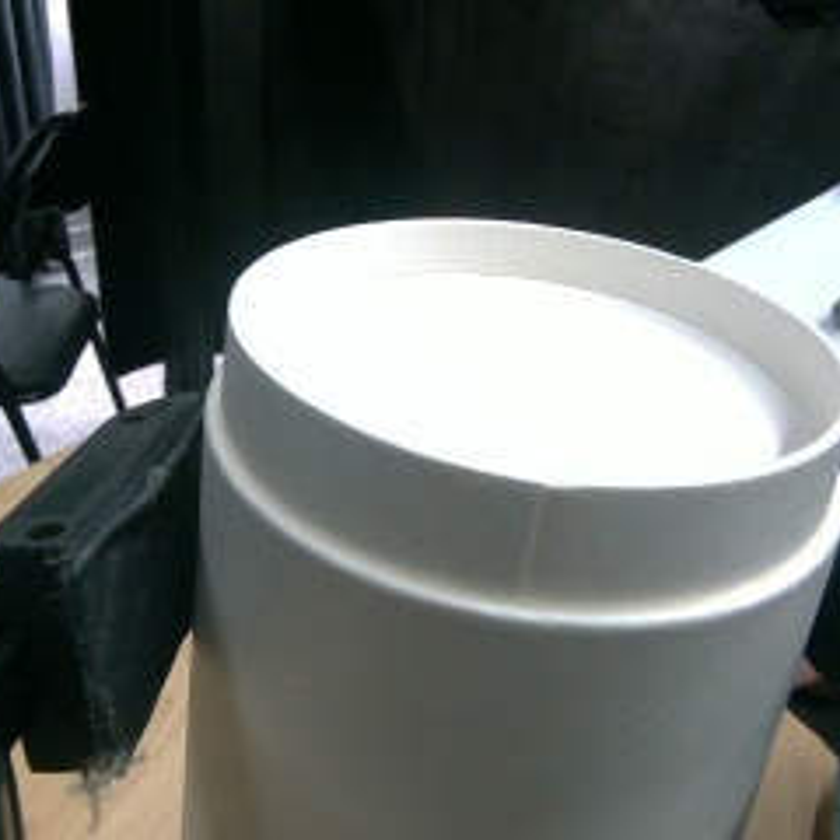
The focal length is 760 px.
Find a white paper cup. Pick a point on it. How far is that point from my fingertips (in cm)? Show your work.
Where the fingertips would meet: pixel (474, 472), depth ≈ 11.4 cm
White paper cup: pixel (449, 614), depth ≈ 5.9 cm
Forward = object depth − fingertip depth = 5.9 − 11.4 = -5.5 cm
Right of the fingertips ≈ -0.6 cm
Down from the fingertips ≈ 0.7 cm
Total distance = √(forward² + right² + down²) = √((-5.5)² + (-0.6)² + 0.7²) = 5.6 cm
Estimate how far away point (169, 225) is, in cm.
145.6
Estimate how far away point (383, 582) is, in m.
0.060
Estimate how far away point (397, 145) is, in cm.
132.6
